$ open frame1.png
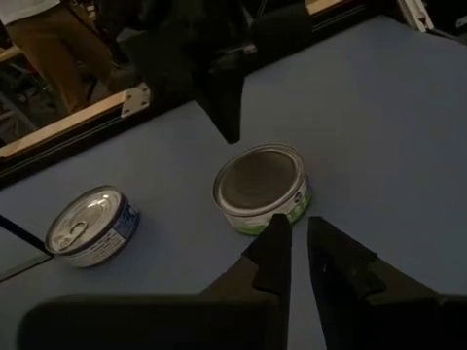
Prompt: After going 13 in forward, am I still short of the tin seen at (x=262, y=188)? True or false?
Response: False.

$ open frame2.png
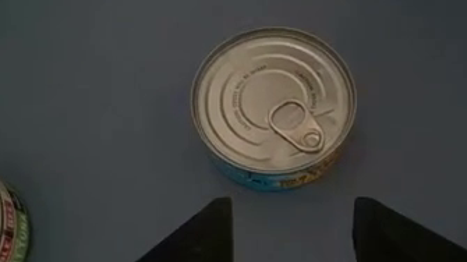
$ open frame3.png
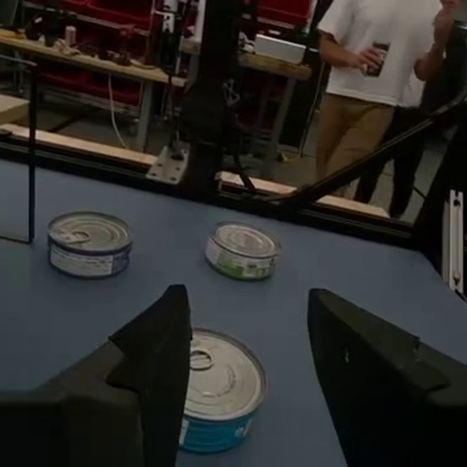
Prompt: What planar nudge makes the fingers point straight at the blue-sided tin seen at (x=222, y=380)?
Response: 0.3 in to the left, then 5.2 in down.

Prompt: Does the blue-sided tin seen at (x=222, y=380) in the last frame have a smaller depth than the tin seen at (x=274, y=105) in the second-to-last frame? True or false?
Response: False.

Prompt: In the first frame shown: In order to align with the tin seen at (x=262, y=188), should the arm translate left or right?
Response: Left.

